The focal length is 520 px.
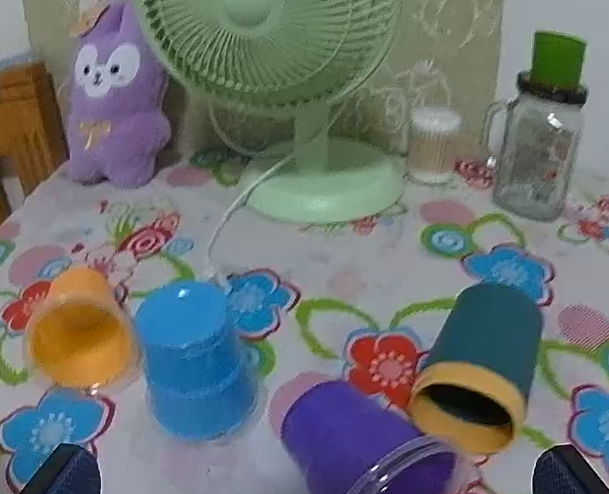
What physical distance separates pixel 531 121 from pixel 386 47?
0.173 meters

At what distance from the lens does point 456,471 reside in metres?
0.236

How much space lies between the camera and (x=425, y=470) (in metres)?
0.249

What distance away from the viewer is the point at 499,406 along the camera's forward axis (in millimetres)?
298

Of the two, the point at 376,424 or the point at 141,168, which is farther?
the point at 141,168

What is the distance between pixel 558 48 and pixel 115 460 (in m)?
0.489

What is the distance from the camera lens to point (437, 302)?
1.299ft

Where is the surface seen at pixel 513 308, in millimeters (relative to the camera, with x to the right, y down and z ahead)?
(132, 37, 308)

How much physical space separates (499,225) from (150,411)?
0.364m

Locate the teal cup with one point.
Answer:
(482, 378)

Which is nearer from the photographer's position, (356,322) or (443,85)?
(356,322)

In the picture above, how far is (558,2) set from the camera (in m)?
0.498

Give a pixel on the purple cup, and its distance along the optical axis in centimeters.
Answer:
[372,475], 19.8 centimeters

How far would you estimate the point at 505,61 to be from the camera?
549mm

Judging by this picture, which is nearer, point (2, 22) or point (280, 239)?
point (280, 239)

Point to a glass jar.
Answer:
[541,146]

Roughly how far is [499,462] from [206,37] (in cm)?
36.4

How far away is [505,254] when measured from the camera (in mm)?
447

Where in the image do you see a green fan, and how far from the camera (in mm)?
[271,3], 349 mm

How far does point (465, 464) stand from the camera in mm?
272

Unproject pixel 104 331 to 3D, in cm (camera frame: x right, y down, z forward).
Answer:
(-14.2, 5.8, 34.5)
